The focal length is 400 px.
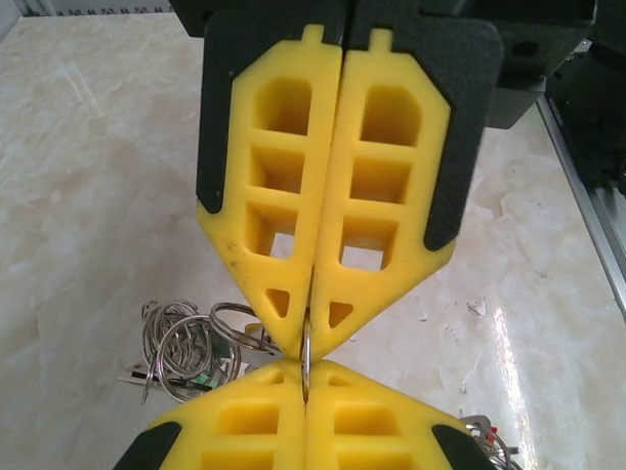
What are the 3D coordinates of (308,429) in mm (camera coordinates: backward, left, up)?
(-63, 1, -30)

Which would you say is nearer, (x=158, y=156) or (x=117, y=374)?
(x=117, y=374)

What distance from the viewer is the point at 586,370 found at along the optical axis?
0.274 meters

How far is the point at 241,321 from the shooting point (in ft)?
1.008

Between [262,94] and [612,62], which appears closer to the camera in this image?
[262,94]

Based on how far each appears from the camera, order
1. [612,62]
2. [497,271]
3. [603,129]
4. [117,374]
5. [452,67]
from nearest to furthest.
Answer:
[452,67] → [117,374] → [497,271] → [612,62] → [603,129]

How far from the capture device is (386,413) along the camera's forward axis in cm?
7.1

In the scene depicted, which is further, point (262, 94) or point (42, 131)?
point (42, 131)

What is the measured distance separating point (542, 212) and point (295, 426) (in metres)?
0.354

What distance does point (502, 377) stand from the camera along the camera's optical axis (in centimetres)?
27.5

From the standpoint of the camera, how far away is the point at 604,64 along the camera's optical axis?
1.186ft

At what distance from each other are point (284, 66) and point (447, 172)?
0.035 m

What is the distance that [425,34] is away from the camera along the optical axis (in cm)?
6.9

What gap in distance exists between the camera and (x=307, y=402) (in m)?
0.072

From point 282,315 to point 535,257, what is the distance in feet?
1.002

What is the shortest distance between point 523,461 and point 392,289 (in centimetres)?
23.9

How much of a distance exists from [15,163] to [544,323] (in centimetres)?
52.3

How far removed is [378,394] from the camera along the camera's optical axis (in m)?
0.074

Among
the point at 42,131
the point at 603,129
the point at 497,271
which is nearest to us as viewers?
the point at 497,271

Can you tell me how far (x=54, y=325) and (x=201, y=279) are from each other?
0.391ft

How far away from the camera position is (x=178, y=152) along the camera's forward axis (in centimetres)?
41.7

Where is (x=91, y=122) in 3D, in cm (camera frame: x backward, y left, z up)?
(-45.3, 25.4, 12.9)

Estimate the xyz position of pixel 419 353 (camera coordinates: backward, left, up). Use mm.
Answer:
(-287, -75, -84)
